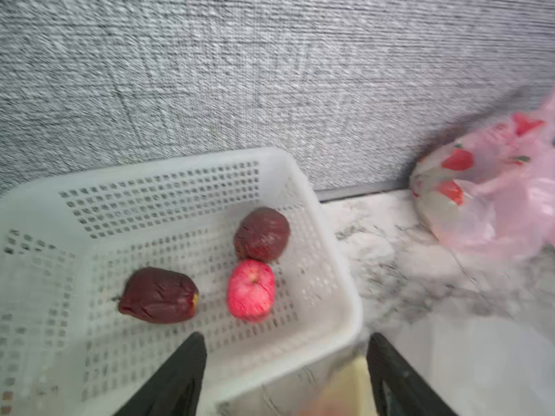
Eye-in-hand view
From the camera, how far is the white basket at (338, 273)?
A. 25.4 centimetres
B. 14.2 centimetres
A. 25.4 centimetres

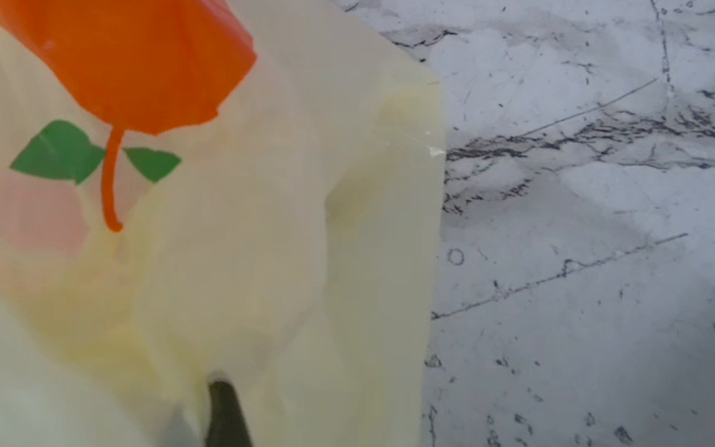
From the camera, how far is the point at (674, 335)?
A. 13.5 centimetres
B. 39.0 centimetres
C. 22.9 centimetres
C. 22.9 centimetres

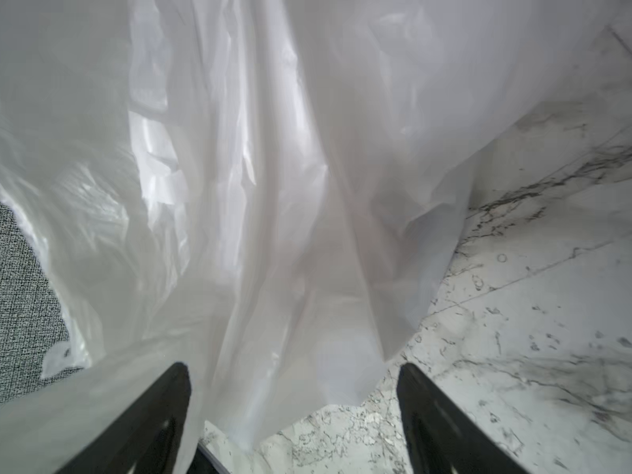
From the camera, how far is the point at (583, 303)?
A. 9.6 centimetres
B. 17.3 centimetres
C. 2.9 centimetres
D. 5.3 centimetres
B. 17.3 centimetres

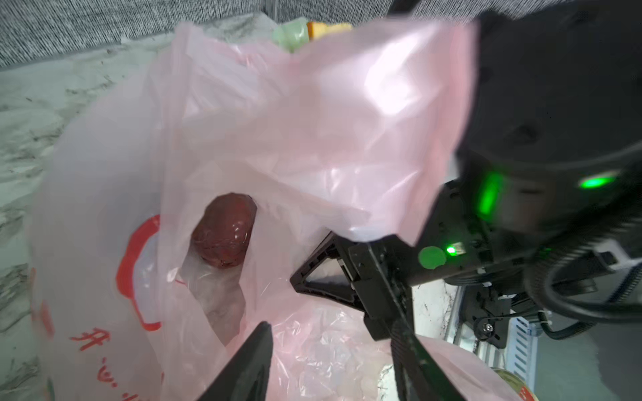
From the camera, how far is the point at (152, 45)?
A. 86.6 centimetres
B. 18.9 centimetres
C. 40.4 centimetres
C. 40.4 centimetres

